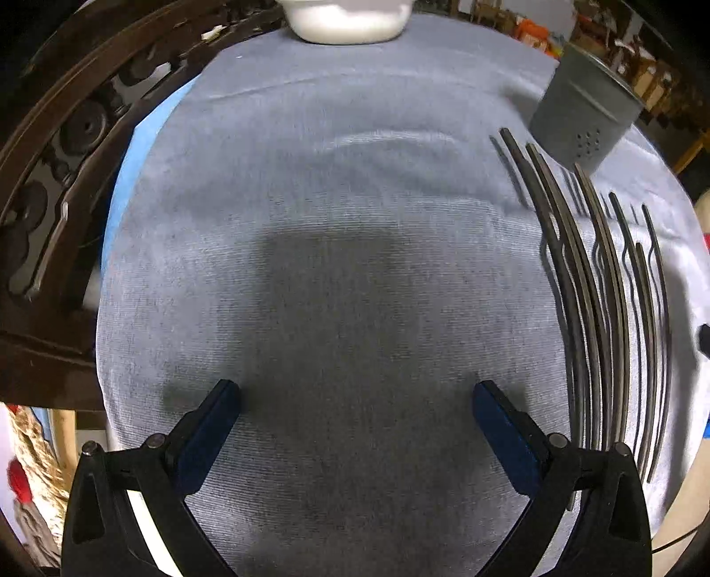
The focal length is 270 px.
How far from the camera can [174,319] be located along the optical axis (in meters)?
0.110

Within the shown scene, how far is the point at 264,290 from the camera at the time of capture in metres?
0.113

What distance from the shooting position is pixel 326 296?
11.2 cm

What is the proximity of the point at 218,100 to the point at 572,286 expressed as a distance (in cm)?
28.6

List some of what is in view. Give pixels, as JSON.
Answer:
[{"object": "carved dark wooden rail", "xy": [58, 147]}, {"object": "holder", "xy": [585, 104]}]

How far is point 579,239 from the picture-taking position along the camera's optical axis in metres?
0.116

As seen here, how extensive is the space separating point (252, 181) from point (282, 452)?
133 millimetres

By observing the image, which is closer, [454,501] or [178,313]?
[454,501]

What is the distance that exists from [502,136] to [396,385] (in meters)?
0.179

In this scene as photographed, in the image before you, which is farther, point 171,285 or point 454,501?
point 171,285

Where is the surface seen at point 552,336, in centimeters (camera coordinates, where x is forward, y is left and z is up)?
(10.6, -9.6, -1.5)

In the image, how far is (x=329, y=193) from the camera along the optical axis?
0.415 feet

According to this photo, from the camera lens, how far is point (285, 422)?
0.321 feet

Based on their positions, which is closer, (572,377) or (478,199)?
(572,377)

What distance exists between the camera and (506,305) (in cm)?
11.0

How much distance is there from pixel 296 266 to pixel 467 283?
7.6cm

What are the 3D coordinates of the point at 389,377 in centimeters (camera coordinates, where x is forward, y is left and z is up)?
(10.3, -1.4, -2.8)

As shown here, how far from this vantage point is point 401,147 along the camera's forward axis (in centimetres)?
13.7
